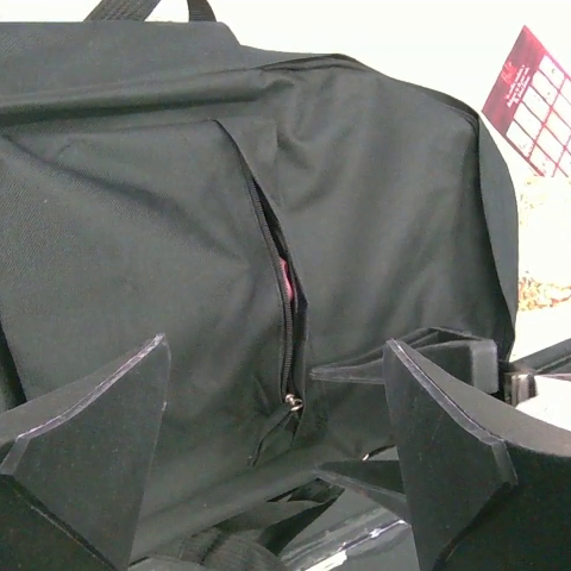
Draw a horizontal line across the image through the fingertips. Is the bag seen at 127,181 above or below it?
above
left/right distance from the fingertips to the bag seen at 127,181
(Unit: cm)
left by 8.9cm
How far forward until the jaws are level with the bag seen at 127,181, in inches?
5.3in
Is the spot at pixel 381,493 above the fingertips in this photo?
no
